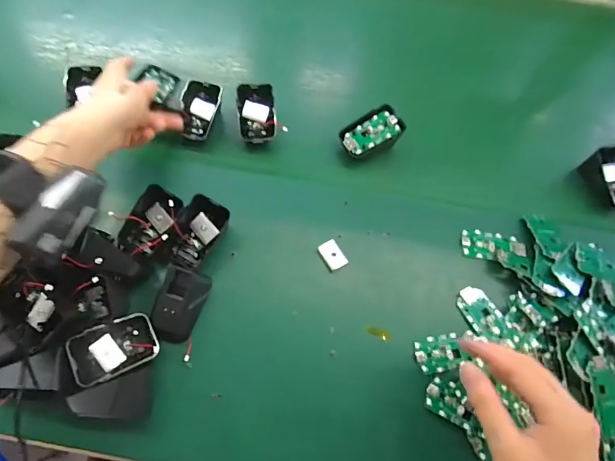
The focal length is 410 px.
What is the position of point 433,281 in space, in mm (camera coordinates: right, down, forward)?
(127, 52, 429)

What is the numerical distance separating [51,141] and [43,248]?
9.2cm

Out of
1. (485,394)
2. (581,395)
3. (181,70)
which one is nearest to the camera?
(485,394)

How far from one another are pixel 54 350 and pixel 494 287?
0.427 m

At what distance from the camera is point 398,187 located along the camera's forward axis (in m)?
0.489

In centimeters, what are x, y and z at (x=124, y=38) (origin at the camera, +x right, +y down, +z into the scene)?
(-25.2, -26.4, 53.2)

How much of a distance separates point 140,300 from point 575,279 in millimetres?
422

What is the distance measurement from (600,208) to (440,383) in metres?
0.311

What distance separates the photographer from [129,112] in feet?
1.161

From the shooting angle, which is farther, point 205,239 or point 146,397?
point 205,239

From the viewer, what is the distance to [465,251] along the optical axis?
0.445 m

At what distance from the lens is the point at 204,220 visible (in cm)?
39.8

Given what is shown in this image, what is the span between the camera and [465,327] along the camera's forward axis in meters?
0.412

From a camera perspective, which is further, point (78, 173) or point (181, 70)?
point (181, 70)

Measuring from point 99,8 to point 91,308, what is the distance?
43.7cm

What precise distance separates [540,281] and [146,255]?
1.265 feet

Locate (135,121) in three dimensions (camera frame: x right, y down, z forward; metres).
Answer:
(-0.162, -0.103, 0.367)

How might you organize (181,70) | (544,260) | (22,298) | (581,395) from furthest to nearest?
(181,70)
(544,260)
(581,395)
(22,298)

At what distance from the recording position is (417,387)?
391 mm

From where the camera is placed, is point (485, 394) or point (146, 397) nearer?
point (485, 394)

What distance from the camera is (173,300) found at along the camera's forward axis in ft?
1.187

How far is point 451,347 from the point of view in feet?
1.309

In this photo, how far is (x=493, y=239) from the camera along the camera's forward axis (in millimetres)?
454
